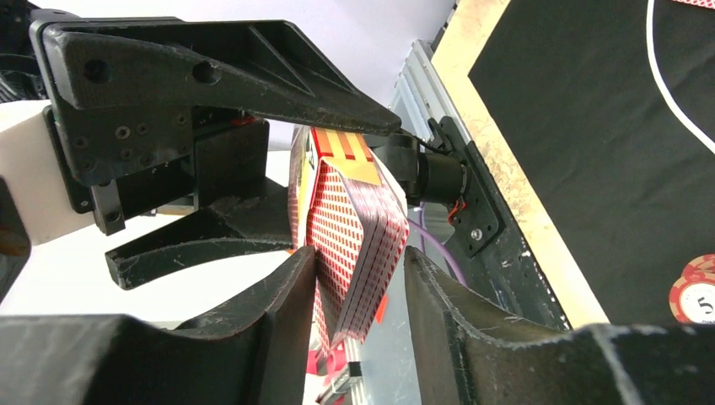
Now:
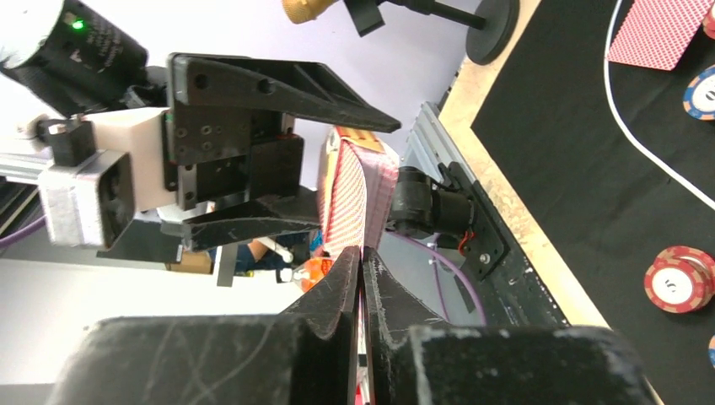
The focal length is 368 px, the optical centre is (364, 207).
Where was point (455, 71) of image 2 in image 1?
[453, 2]
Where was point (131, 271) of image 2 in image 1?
hidden
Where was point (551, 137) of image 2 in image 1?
[565, 96]
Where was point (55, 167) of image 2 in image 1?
out of view
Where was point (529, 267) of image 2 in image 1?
[527, 251]
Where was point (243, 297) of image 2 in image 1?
hidden
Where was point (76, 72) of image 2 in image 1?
moved
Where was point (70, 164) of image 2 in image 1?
out of view
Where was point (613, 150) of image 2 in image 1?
[646, 120]
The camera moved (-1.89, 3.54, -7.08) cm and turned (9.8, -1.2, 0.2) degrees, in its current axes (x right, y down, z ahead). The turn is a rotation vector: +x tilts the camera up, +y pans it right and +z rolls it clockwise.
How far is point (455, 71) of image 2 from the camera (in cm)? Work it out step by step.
In image 1: (453, 2)
Lens distortion: small
Corrected for the turn = (453, 2) rotated by (-9.8, 1.2, -0.2) degrees = (454, 77)
Disparity in y = 77 − 71 = 6 px, too small to triangulate
Depth ≈ 70.3 cm
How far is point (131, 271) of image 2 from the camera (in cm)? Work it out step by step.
In image 1: hidden, so can't triangulate
Depth ≈ 275.9 cm
